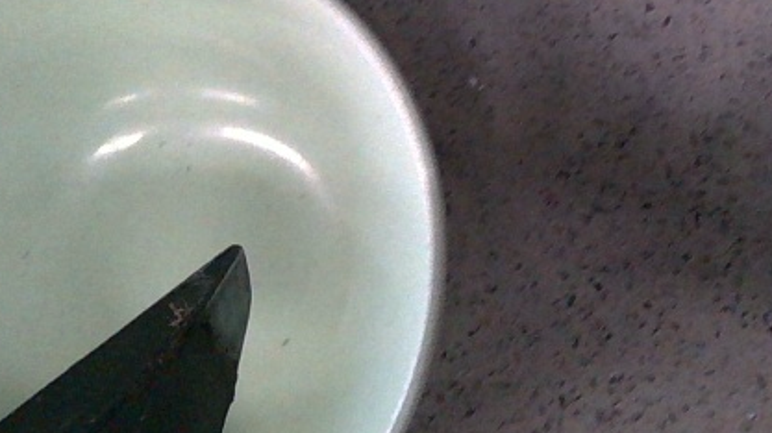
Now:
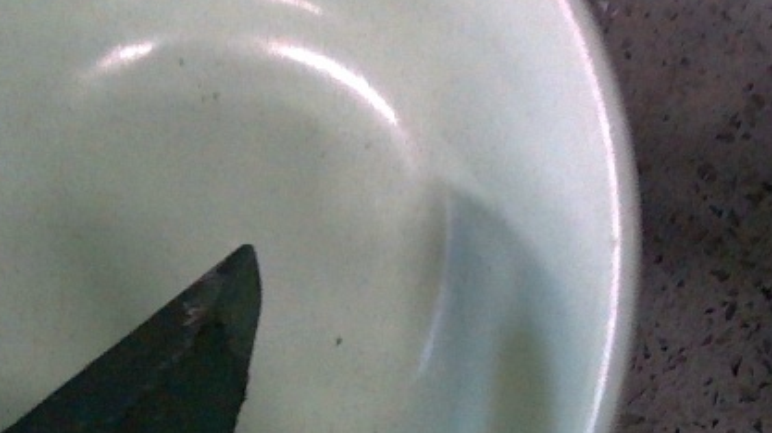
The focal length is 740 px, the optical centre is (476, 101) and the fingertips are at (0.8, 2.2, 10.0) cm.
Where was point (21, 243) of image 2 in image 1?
[51, 283]
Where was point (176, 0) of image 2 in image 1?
[156, 101]
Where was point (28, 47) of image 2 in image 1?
[47, 142]
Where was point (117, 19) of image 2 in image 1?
[113, 117]
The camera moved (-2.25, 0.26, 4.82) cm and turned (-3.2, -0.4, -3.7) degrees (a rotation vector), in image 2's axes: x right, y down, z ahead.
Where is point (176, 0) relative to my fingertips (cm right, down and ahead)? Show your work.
Match in image 1: (156, 101)
Lens distortion: small
Corrected for the turn = (156, 101) rotated by (3.2, 0.4, 3.7) degrees = (163, 39)
Disparity in y = 39 - 0 = 39 px
Pixels from centre = 39 - 101 = -62 px
Depth = (focal length * move down - pixels from centre * move ahead) / disparity = (740 * 0.26 - (-62) * 4.82) / 39 = (192.4 - (-298.84)) / 39 = 491.24 / 39 = 12.6 cm
Right of the camera = (x - centre x) * depth / focal length = (176 - 476) * 12.6 / 740 = -5.1 cm
Down from the camera = (y - centre y) * depth / focal length = (0 - 101) * 12.6 / 740 = -1.7 cm
Offset = (right, down, depth) - fingertips = (-5.1, -1.7, 12.6) - (0.8, 2.2, 10.0) = (-5.9, -3.9, 2.6) cm
If I closed now, would that point be between the fingertips? no
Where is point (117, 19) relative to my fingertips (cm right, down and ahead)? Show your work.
Match in image 1: (113, 117)
Lens distortion: small
Corrected for the turn = (113, 117) rotated by (3.2, 0.4, 3.7) degrees = (120, 52)
Disparity in y = 52 - 19 = 33 px
Pixels from centre = 52 - 101 = -49 px
Depth = (focal length * move down - pixels from centre * move ahead) / disparity = (740 * 0.26 - (-49) * 4.82) / 33 = (192.4 - (-236.18)) / 33 = 428.58 / 33 = 13.0 cm
Right of the camera = (x - centre x) * depth / focal length = (117 - 476) * 13.0 / 740 = -6.3 cm
Down from the camera = (y - centre y) * depth / focal length = (19 - 101) * 13.0 / 740 = -1.4 cm
Offset = (right, down, depth) - fingertips = (-6.3, -1.4, 13.0) - (0.8, 2.2, 10.0) = (-7.1, -3.6, 3.0) cm
If I closed now, would that point be between the fingertips? no
